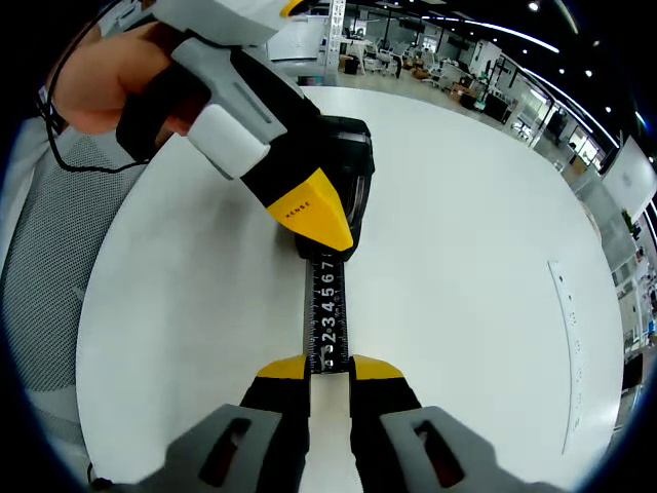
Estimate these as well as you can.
<question>I want to know how far the spot at (x=224, y=270) is from the camera. Give it in mm. Reply in plain English.</question>
<answer>The spot at (x=224, y=270) sits about 153mm away.</answer>
<question>Find the distance between the spot at (x=354, y=301) and the camera. Give it in mm. Reply in plain English.</question>
<answer>Close to 151mm.</answer>
<question>Work out how far the spot at (x=190, y=321) is from the camera's viewpoint. Give it in mm. Reply in plain English.</question>
<answer>Close to 130mm.</answer>
<question>What's the z-distance of the spot at (x=396, y=74) from the camera (mm)? Reply in plain English.</question>
<answer>Roughly 3210mm.</answer>
<question>Please determine how far apart the spot at (x=190, y=321) and the spot at (x=354, y=301) are. Give it in mm. Reply in plain English.</question>
<answer>123mm or so.</answer>
<question>distance from camera to the spot at (x=396, y=239) (mm)? Reply in plain English.</question>
<answer>About 181mm.</answer>
